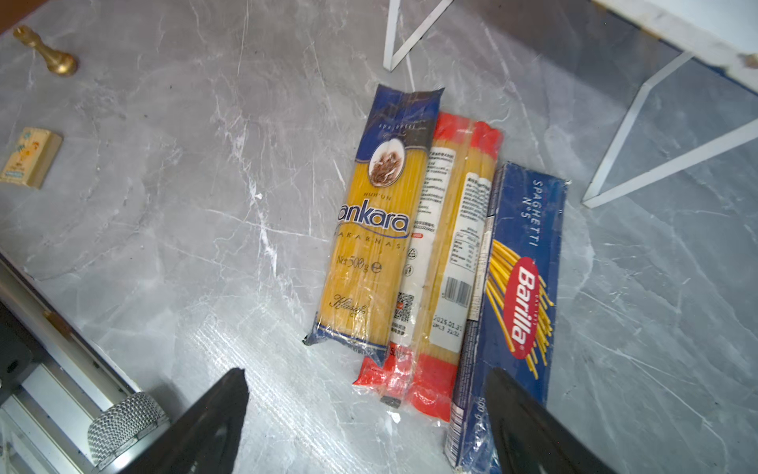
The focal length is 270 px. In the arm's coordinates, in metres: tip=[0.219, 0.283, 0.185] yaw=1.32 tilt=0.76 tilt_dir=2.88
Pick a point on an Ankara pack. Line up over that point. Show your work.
Ankara pack: pixel (373, 229)
Where the gripper would land: (364, 342)
Gap right in the picture ≈ 0.008 m
Gap up in the picture ≈ 0.092 m
Picture right, in the arm's axes = (cos(yaw), sin(yaw)) = (cos(1.32), sin(1.32)) = (0.248, 0.969)
Picture up, in the arm's axes = (-sin(yaw), cos(yaw)) = (-0.969, 0.248)
Move = gap right × picture right + gap up × picture up = 0.008 × (0.248, 0.969) + 0.092 × (-0.969, 0.248) = (-0.087, 0.031) m
Goal = tip + move = (0.219, 0.283) + (-0.087, 0.031) = (0.132, 0.314) m
Distance to move = √((-0.087)² + 0.031²) = 0.092 m
Lined up already (within 0.02 m)? 0.092 ≥ 0.02, so no
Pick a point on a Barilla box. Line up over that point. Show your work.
Barilla box: pixel (525, 267)
Where the gripper would land: (364, 342)
Gap right in the picture ≈ 0.147 m
Gap up in the picture ≈ 0.058 m
Picture right, in the arm's axes = (cos(yaw), sin(yaw)) = (cos(1.32), sin(1.32)) = (0.248, 0.969)
Picture up, in the arm's axes = (-sin(yaw), cos(yaw)) = (-0.969, 0.248)
Move = gap right × picture right + gap up × picture up = 0.147 × (0.248, 0.969) + 0.058 × (-0.969, 0.248) = (-0.020, 0.157) m
Goal = tip + move = (0.219, 0.283) + (-0.020, 0.157) = (0.199, 0.440) m
Distance to move = √((-0.020)² + 0.157²) = 0.158 m
Lined up already (within 0.02 m)? 0.158 ≥ 0.02, so no
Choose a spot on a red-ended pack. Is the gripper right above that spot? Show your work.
Red-ended pack: pixel (451, 229)
Where the gripper would land: (364, 342)
Gap right in the picture ≈ 0.085 m
Gap up in the picture ≈ 0.094 m
Picture right, in the arm's axes = (cos(yaw), sin(yaw)) = (cos(1.32), sin(1.32)) = (0.248, 0.969)
Picture up, in the arm's axes = (-sin(yaw), cos(yaw)) = (-0.969, 0.248)
Move = gap right × picture right + gap up × picture up = 0.085 × (0.248, 0.969) + 0.094 × (-0.969, 0.248) = (-0.070, 0.106) m
Goal = tip + move = (0.219, 0.283) + (-0.070, 0.106) = (0.149, 0.389) m
Distance to move = √((-0.070)² + 0.106²) = 0.127 m
Lined up (within 0.02 m)? 0.127 ≥ 0.02, so no
